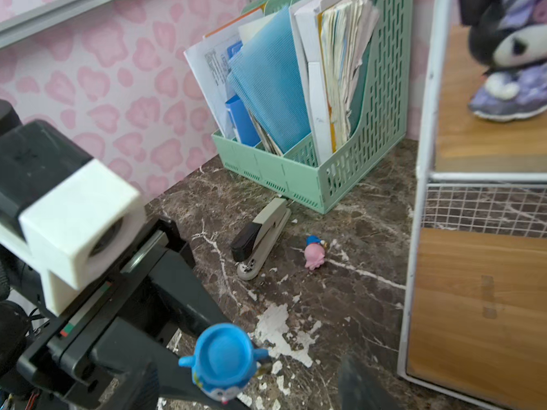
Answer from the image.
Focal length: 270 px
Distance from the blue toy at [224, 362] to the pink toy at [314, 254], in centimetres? 30.6cm.
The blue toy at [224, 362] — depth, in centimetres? 11.1cm.
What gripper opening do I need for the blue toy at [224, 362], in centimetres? 2.6cm.
